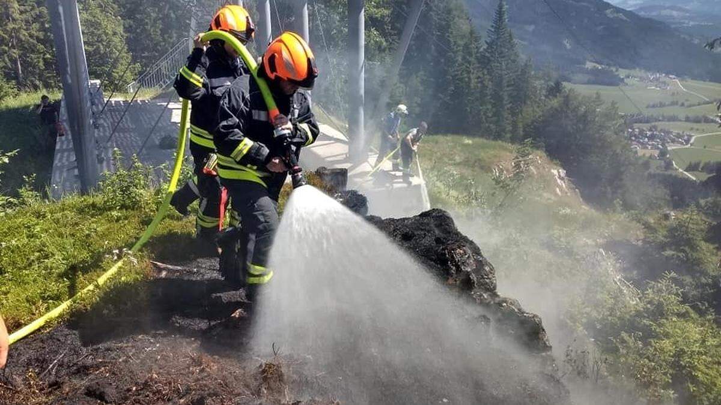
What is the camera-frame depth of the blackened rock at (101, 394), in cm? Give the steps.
Edge pixels: (86, 387), (117, 400)
Real span parallel to the image plane ≈ 21.2 cm
Span in the image = √((117 − 86)² + (400 − 387)²) = 34 px
Focal length ≈ 500 px
Distance from the camera = focal length × real span ÷ span in the image = 500 × 21.2 ÷ 34 = 311.8 cm
